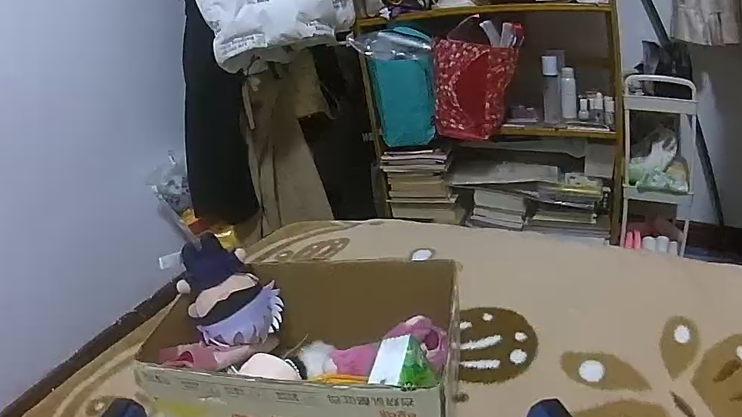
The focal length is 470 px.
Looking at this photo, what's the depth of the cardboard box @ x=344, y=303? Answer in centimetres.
The depth is 43.5 cm.

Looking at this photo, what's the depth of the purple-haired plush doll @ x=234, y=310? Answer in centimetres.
The depth is 41.6 cm.

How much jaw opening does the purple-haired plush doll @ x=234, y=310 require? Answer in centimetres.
The purple-haired plush doll @ x=234, y=310: about 7.1 cm.

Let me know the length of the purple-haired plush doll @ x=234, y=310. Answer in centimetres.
Approximately 10.8 cm.

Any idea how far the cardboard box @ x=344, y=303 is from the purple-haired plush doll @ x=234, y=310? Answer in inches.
4.0 in or so.

